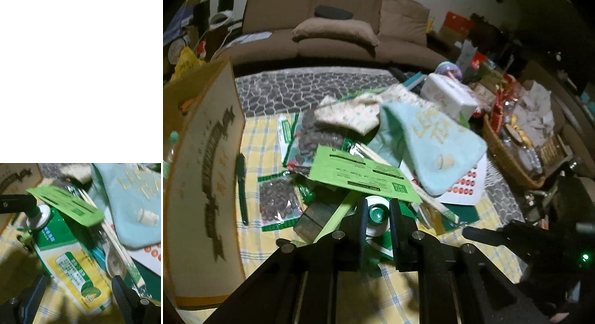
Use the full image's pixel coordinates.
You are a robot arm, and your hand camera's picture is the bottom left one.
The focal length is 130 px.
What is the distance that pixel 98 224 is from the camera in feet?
0.651

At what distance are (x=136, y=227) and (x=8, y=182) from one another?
314mm

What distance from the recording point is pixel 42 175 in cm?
44.6

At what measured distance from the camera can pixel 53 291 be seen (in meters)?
0.199

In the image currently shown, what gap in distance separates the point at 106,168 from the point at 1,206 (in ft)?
0.519

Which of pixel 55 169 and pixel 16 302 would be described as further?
pixel 55 169

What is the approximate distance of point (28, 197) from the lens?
0.118 meters

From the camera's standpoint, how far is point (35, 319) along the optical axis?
6.76 inches

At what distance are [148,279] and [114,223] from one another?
0.334ft

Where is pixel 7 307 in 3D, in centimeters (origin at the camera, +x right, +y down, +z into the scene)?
(-4.5, 3.9, 6.1)

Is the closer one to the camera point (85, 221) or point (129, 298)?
point (129, 298)

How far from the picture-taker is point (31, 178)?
348 mm

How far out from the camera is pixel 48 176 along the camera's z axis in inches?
16.98

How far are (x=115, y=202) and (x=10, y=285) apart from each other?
9.30 inches

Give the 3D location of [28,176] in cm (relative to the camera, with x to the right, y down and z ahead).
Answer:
(-16.3, -20.9, 33.2)

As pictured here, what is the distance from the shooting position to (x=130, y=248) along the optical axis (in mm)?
176

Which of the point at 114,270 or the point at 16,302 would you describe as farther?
the point at 114,270
